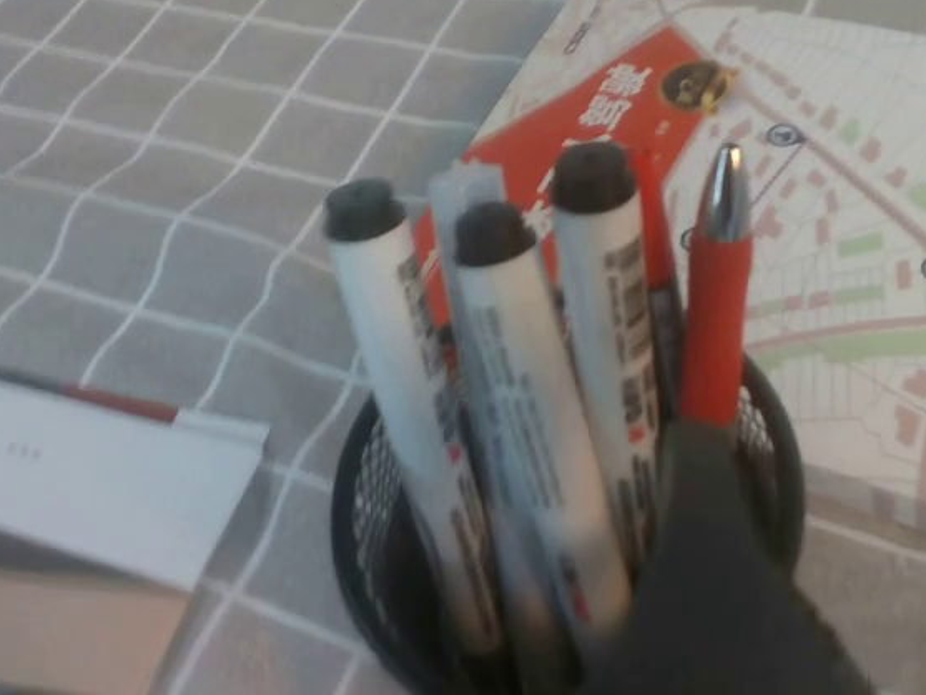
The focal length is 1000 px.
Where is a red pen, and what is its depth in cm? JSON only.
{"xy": [714, 313], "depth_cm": 18.9}
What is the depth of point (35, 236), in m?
0.41
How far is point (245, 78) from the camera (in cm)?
44.9
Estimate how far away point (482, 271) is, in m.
0.19
